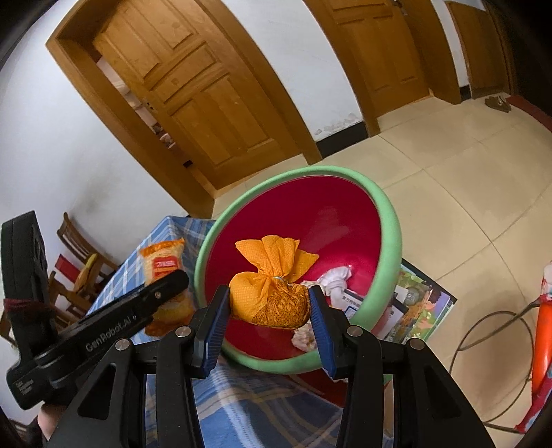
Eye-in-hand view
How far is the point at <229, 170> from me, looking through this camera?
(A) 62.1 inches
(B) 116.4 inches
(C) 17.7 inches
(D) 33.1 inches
(A)
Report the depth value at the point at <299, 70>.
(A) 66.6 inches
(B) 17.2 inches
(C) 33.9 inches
(C)
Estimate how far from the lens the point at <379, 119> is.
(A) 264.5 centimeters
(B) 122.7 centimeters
(B)
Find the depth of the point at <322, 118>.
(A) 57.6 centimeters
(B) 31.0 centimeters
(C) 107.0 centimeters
(C)
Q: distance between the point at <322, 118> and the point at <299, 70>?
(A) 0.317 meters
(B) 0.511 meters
(A)
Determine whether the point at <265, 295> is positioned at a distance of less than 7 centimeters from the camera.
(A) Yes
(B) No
(B)
